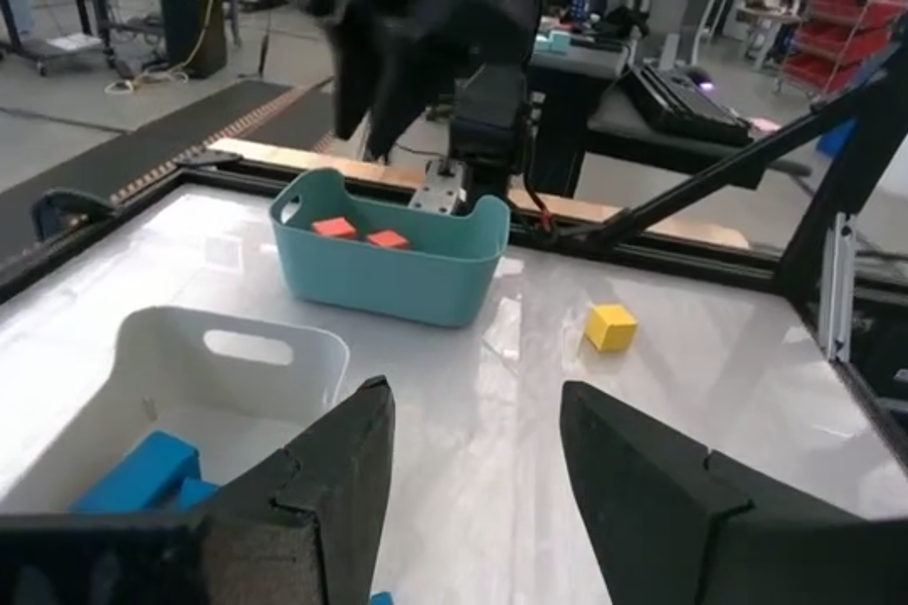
[request] If the arm reached for the image centre instead of the blue block at (162, 462), which way would it need to shift to reach the blue block at (162, 462), right or left?
[reply] Left
[request] To grab the red block at (333, 227) from the side while staying clear of the blue block at (162, 462), approach from its right or left side, camera's view?
[reply] Right
[request] Where would you grab the yellow block at (611, 321), its left or right side, to pull it out toward the nearest side edge of the image?
[reply] Right
[request] To slide the yellow block at (611, 321) toward the red block at (333, 227), which way should I push it, left or right, from the camera's view?
[reply] Left
